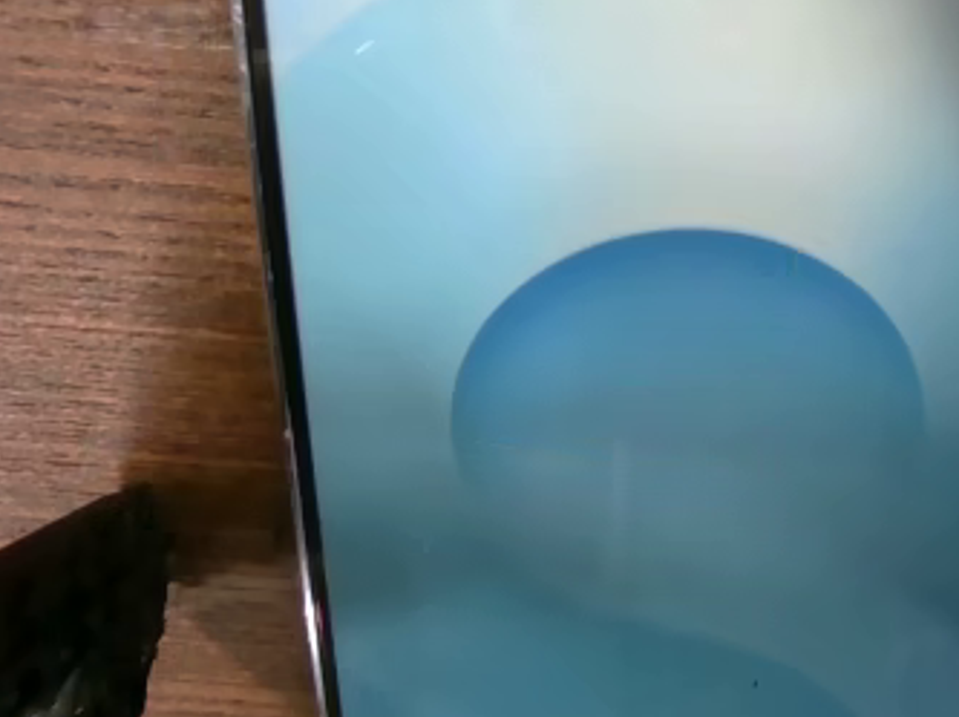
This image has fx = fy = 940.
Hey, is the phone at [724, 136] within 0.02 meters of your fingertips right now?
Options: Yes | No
No
